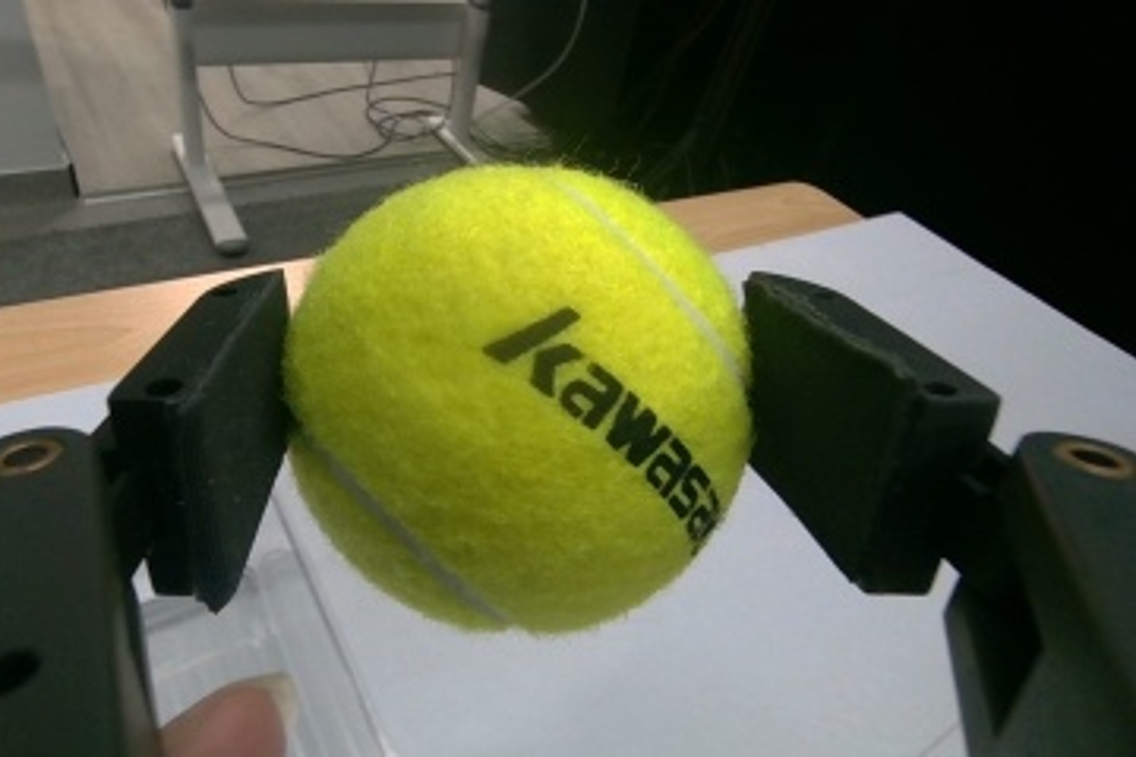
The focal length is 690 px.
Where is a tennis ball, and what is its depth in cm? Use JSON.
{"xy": [519, 345], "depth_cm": 6.7}
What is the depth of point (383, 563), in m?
0.080
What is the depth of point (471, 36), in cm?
186.4
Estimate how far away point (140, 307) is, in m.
0.403
